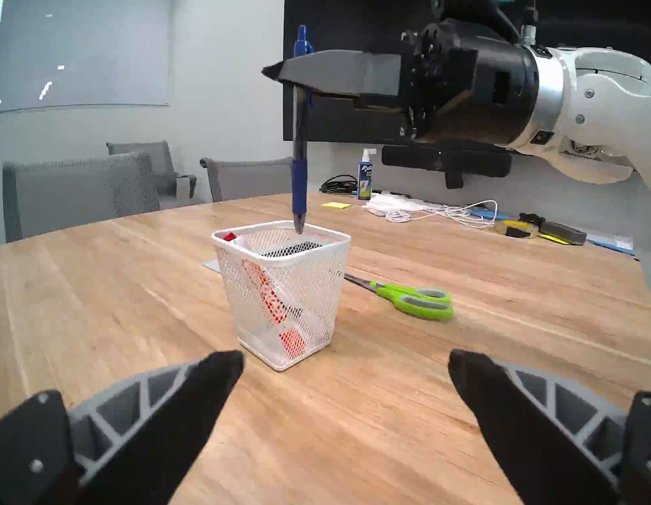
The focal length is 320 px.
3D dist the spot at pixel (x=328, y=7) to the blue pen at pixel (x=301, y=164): 137.4cm.
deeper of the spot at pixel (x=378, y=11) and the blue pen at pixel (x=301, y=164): The spot at pixel (x=378, y=11).
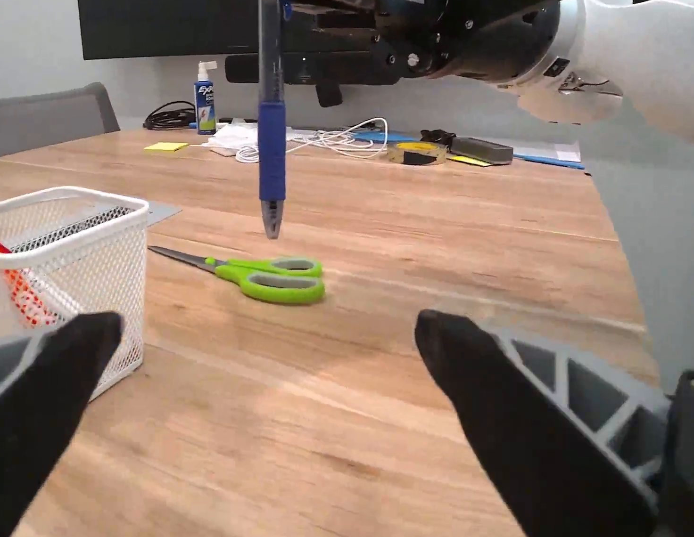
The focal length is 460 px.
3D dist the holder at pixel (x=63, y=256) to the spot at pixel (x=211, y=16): 112.2cm.
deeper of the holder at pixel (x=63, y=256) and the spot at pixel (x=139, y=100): The spot at pixel (x=139, y=100).
